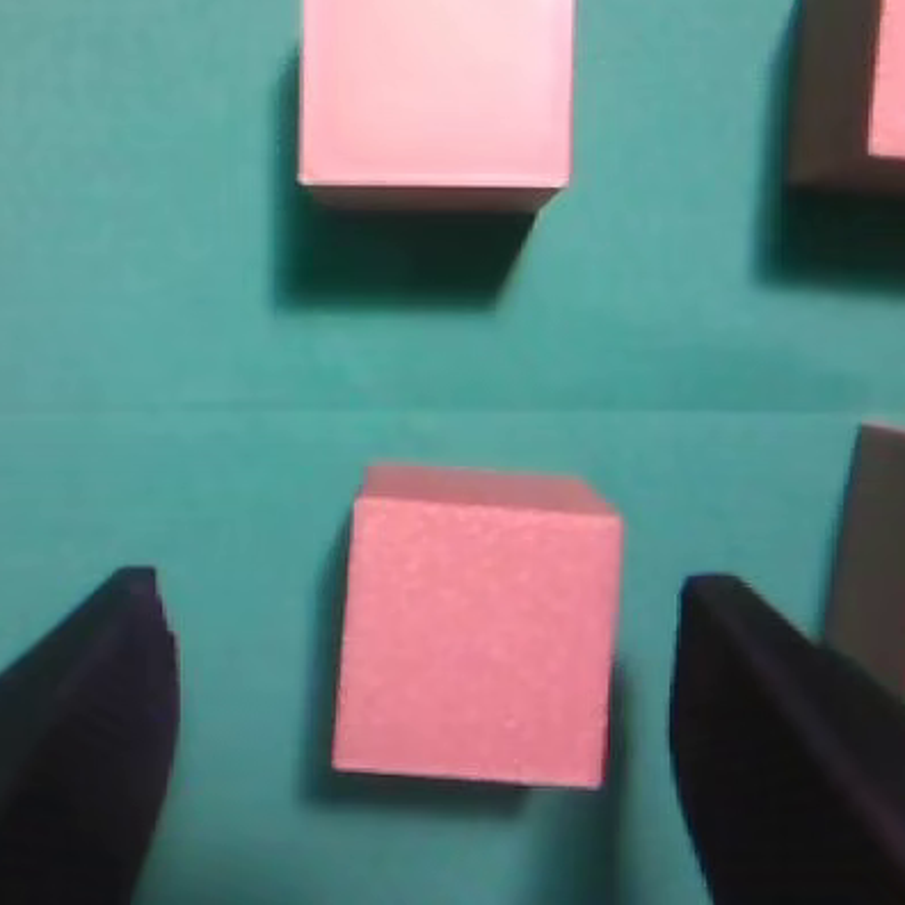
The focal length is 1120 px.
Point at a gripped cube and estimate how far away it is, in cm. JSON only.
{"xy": [481, 572], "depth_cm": 12.3}
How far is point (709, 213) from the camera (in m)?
0.152
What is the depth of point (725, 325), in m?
0.152
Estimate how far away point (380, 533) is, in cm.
12.3
